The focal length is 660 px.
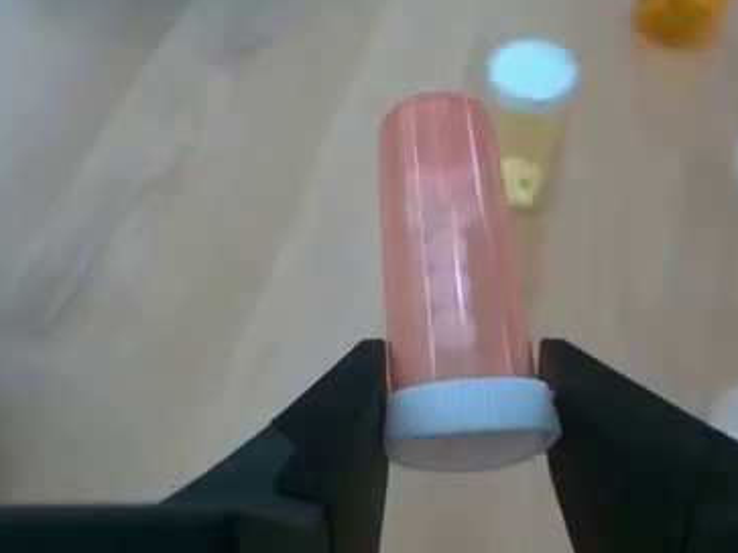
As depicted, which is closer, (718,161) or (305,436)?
(305,436)

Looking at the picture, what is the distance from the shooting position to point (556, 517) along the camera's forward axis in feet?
0.615

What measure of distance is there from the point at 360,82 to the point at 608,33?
114 millimetres

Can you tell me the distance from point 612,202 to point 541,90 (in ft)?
0.229

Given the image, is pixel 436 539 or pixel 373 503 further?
pixel 436 539

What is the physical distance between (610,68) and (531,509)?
18.8cm

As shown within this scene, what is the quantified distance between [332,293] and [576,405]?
15.1 cm

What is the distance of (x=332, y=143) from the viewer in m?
0.266

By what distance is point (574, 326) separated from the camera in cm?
21.7

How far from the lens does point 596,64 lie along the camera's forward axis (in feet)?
0.908

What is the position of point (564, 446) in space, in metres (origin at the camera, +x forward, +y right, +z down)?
(0.091, 0.027, 0.024)

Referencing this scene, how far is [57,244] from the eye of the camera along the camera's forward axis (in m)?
0.251

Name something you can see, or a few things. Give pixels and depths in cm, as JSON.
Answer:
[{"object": "pink translucent medicine bottle", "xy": [452, 283], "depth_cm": 9.7}]

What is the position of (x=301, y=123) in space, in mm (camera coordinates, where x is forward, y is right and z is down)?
(273, -27, -64)

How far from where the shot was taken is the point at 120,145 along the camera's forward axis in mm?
274

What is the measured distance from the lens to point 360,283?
232 mm

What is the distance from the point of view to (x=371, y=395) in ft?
0.278

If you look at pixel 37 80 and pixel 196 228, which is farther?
pixel 37 80
